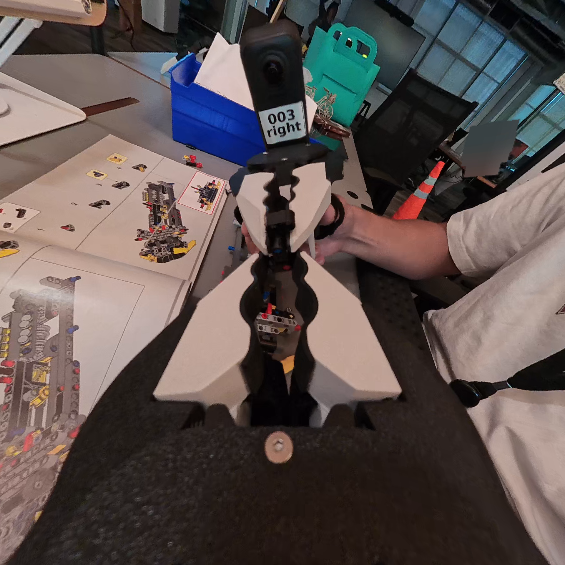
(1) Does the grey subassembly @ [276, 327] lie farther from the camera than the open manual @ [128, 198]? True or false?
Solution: false
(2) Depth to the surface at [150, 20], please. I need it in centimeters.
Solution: 350.8 centimeters
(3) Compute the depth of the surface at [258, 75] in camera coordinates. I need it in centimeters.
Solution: 18.4 centimeters
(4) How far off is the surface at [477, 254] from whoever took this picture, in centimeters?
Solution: 36.3 centimeters
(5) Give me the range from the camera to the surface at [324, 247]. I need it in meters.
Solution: 0.284 meters
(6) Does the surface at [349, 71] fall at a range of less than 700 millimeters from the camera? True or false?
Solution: false
